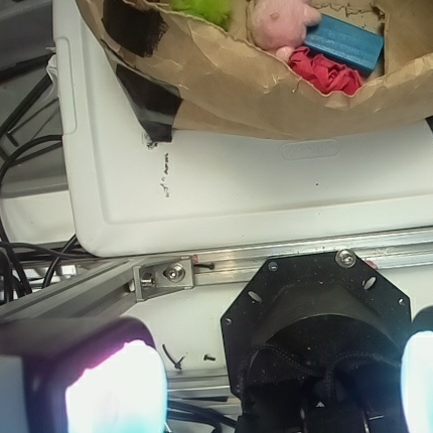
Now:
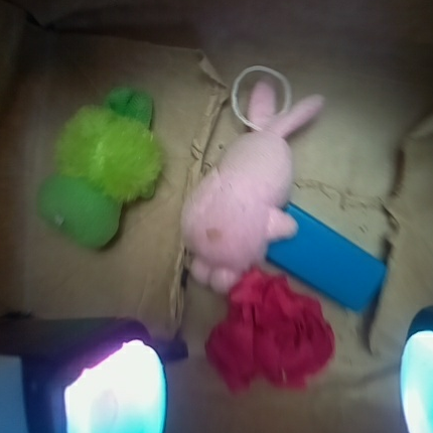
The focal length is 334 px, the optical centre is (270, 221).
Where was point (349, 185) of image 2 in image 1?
[348, 1]
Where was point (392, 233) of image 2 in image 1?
[382, 20]
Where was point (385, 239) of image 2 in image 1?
[378, 28]
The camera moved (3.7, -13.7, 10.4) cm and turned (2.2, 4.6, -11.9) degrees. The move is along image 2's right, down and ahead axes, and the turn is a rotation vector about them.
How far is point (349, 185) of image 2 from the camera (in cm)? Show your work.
In image 1: (348, 1)
Lens distortion: too large to triangulate
Depth ≈ 16.9 cm
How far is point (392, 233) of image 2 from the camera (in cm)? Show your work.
In image 1: (382, 20)
Lens distortion: too large to triangulate
Depth ≈ 17.0 cm
